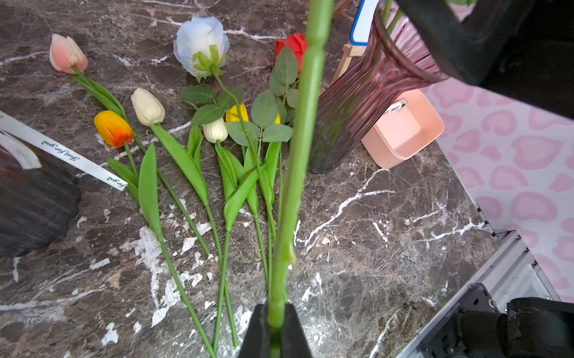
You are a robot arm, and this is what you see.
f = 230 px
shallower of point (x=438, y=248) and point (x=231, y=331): Point (x=231, y=331).
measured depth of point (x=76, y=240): 0.24 metres.
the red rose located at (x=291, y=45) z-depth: 0.40 metres.
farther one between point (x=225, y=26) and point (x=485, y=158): Point (x=485, y=158).
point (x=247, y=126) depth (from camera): 0.34 metres.
